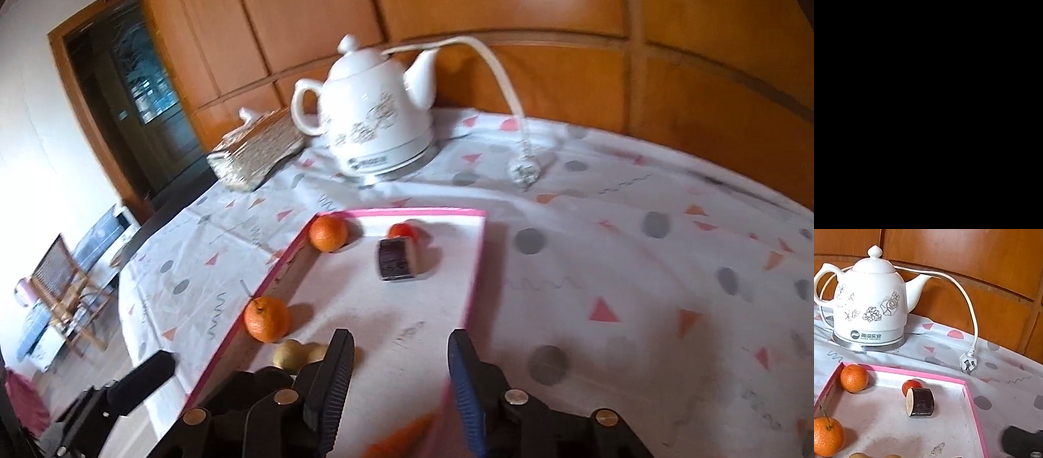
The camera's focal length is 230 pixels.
1. What distance separates the stem near <829, 425> from the camera, in centimeters?
About 18.3 centimetres
2. What distance separates the dark cut cylinder near <920, 402> from the camera, in centimeters?
About 25.9 centimetres
3. What distance separates the shallow pink-edged tray near <945, 429> from the camera, in centimeters?
About 26.5 centimetres
4. What distance separates the white kettle near <871, 302> from the camera, in centimeters?
About 38.2 centimetres
5. What distance separates the spot at <875, 373> from the camera, in centimeters?
About 31.5 centimetres
6. What distance separates the spot at <901, 262> from the camera, in centimeters?
About 53.0 centimetres
